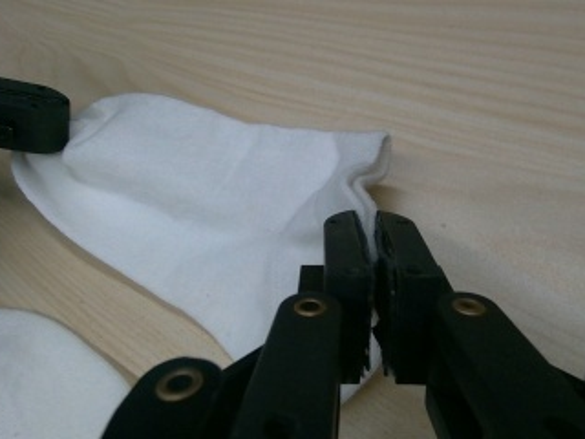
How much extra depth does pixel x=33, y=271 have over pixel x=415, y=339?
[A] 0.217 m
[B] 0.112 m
B
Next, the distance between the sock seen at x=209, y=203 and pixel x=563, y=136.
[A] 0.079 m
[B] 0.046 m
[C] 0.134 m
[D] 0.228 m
C
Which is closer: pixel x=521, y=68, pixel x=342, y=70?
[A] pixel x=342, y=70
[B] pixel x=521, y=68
B
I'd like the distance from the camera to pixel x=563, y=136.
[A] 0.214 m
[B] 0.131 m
B
